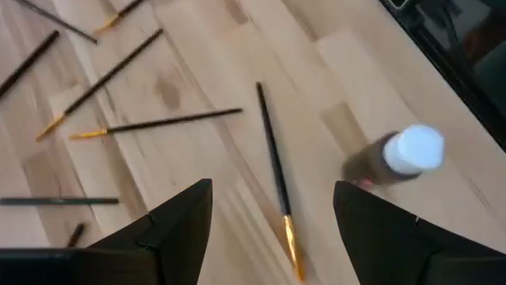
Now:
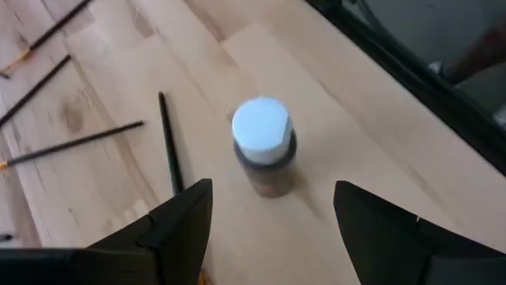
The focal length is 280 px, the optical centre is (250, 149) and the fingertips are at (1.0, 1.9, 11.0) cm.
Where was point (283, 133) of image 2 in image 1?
[437, 159]
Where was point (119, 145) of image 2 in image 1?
[219, 129]
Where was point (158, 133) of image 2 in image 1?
[256, 122]
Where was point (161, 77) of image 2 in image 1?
[257, 67]
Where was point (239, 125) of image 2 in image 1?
[409, 147]
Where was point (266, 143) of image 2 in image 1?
[426, 163]
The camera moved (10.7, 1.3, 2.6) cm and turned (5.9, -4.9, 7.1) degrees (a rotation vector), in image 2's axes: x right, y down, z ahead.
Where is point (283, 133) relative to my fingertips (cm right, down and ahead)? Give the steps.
Match in image 1: (437, 159)
Lens distortion: small
Without the rotation = (437, 159) rotated by (-5.9, 4.9, -7.1) degrees = (476, 163)
Parallax in x = 476 - 283 = 193 px
Pixels from centre = 476 - 250 = 226 px
Depth = (focal length * move right - pixels from centre * move ahead) / parallax = (280 * 10.7 - 226 * 2.6) / 193 = (2996 - 587.6) / 193 = 2408.4 / 193 = 12.5 cm
Right of the camera = (x - centre x) * depth / focal length = (283 - 250) * 12.5 / 280 = 1.5 cm
Down from the camera = (y - centre y) * depth / focal length = (133 - 149) * 12.5 / 280 = -0.7 cm
Offset = (right, down, depth) - fingertips = (1.5, -0.7, 12.5) - (1.0, 1.9, 11.0) = (0.5, -2.6, 1.5) cm
Would closing now pinch that exact spot? no
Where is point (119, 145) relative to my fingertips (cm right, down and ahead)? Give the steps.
Match in image 1: (219, 129)
Lens distortion: small
Without the rotation = (219, 129) rotated by (-5.9, 4.9, -7.1) degrees = (243, 160)
Parallax in x = 243 - 119 = 124 px
Pixels from centre = 243 - 250 = -7 px
Depth = (focal length * move right - pixels from centre * move ahead) / parallax = (280 * 10.7 - (-7) * 2.6) / 124 = (2996 - (-18.2)) / 124 = 3014.2 / 124 = 24.3 cm
Right of the camera = (x - centre x) * depth / focal length = (119 - 250) * 24.3 / 280 = -11.4 cm
Down from the camera = (y - centre y) * depth / focal length = (145 - 149) * 24.3 / 280 = -0.3 cm
Offset = (right, down, depth) - fingertips = (-11.4, -0.3, 24.3) - (1.0, 1.9, 11.0) = (-12.4, -2.2, 13.3) cm
Would closing now pinch that exact spot? no
